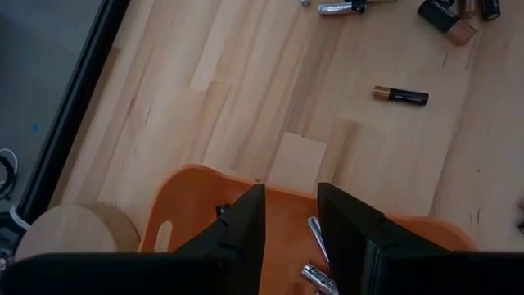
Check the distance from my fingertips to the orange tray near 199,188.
approximately 12.2 cm
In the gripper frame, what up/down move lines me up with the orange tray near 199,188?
4.7 cm down
